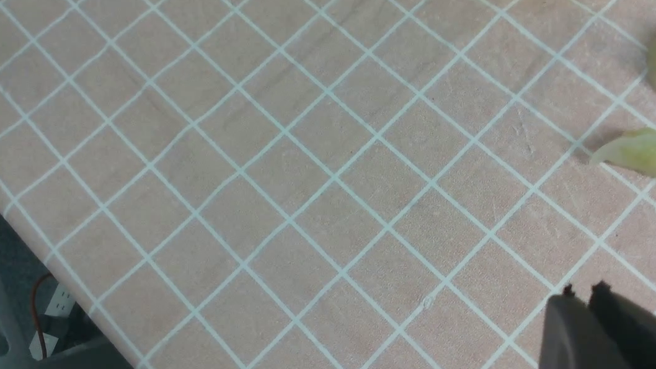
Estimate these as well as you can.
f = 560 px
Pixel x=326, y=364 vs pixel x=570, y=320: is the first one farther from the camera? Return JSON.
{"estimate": true}

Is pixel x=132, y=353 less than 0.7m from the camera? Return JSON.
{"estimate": true}

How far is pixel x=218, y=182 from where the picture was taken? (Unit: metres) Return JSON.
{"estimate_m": 0.377}

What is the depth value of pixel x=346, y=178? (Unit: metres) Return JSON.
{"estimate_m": 0.366}

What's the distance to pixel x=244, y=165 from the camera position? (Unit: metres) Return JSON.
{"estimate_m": 0.379}

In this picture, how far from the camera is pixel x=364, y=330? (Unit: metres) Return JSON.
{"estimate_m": 0.331}

